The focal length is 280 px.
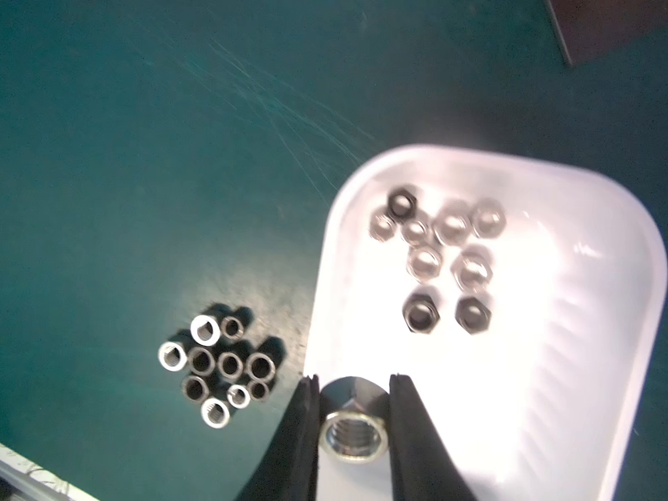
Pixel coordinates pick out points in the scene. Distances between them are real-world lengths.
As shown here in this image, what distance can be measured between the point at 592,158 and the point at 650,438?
0.610 ft

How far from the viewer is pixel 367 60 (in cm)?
19.7

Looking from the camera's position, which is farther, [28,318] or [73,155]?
[28,318]

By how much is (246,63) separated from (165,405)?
0.884ft

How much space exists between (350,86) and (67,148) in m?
0.24

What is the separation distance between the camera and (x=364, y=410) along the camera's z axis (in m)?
0.08

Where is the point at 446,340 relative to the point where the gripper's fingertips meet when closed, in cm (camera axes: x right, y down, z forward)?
(7.9, 1.2, 10.7)

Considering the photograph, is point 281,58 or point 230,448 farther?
point 230,448

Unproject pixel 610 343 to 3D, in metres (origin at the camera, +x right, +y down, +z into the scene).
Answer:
(0.165, 0.052, 0.164)

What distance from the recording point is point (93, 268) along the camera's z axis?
0.24 m

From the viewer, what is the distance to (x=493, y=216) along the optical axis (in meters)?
0.19

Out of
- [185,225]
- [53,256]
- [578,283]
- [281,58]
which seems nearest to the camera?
[578,283]

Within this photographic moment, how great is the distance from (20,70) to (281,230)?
25.6cm

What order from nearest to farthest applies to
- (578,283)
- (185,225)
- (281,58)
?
1. (578,283)
2. (281,58)
3. (185,225)

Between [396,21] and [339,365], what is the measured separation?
0.771 ft

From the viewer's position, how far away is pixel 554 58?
0.586 ft

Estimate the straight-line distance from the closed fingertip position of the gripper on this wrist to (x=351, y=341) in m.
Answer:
0.12

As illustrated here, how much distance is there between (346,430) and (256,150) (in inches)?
7.42

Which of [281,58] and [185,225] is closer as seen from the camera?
[281,58]

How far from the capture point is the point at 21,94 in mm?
240

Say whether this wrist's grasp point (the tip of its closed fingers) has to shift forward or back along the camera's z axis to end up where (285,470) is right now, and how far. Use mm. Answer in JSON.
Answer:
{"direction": "back", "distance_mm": 33}

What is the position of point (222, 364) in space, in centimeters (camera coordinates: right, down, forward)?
(-8.8, 8.4, 22.6)

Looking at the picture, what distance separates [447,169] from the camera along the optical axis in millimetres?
162

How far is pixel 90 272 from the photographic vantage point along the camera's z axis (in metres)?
0.25

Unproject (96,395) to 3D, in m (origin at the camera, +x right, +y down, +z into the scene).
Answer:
(-0.210, 0.120, 0.257)

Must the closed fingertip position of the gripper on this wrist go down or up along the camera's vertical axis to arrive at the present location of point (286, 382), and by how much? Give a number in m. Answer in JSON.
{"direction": "down", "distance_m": 0.050}

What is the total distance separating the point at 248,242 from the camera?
0.730 ft
